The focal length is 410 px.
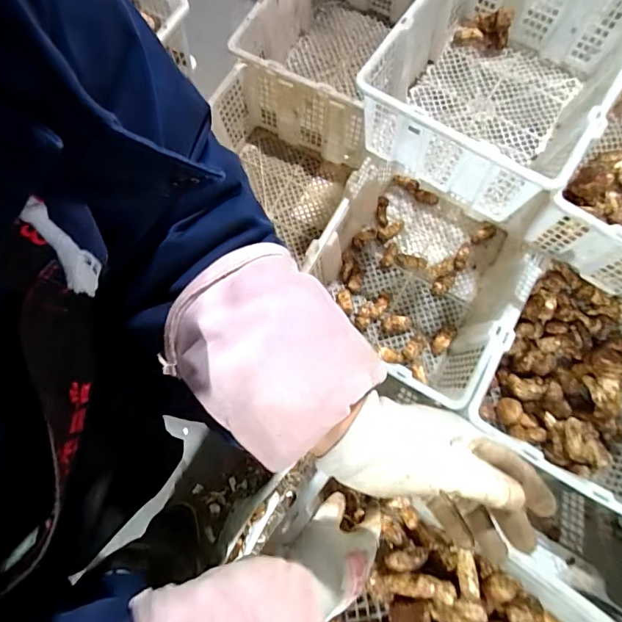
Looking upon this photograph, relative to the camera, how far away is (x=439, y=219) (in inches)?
37.18

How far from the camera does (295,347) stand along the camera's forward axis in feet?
0.866

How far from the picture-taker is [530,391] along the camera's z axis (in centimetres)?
78.8

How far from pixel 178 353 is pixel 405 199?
78.3cm

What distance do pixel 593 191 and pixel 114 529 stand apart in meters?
0.864

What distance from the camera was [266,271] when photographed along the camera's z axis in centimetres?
28.4

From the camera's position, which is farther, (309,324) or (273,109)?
(273,109)

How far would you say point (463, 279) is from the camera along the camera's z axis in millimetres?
908

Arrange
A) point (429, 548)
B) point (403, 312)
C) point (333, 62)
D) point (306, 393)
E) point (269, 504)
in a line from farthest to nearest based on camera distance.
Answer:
point (333, 62)
point (403, 312)
point (269, 504)
point (429, 548)
point (306, 393)

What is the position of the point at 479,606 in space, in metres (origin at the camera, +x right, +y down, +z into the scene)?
(0.185, 0.324, 0.464)

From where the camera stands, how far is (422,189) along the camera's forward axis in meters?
0.941

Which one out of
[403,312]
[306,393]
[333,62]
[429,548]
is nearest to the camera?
[306,393]

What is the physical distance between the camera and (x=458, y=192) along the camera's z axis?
73.7cm

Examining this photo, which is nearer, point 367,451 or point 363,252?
point 367,451

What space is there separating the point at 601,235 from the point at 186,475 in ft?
2.679

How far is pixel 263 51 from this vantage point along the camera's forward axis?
3.279 feet

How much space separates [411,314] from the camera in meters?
0.894

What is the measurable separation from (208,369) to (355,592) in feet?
0.951

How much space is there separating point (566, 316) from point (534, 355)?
11.9cm

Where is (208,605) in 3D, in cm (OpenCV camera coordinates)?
(-7.7, 22.2, 32.3)

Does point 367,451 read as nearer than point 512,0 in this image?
Yes

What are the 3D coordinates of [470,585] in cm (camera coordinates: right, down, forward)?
(17.9, 30.7, 47.2)

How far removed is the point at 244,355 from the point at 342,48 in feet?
3.641
